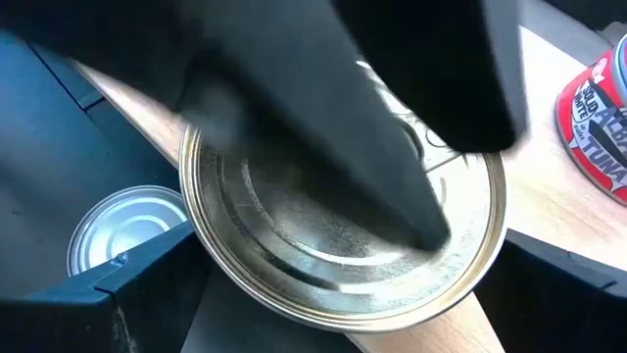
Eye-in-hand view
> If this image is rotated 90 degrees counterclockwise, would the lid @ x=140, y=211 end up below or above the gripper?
below
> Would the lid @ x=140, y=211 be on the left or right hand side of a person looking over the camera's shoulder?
left
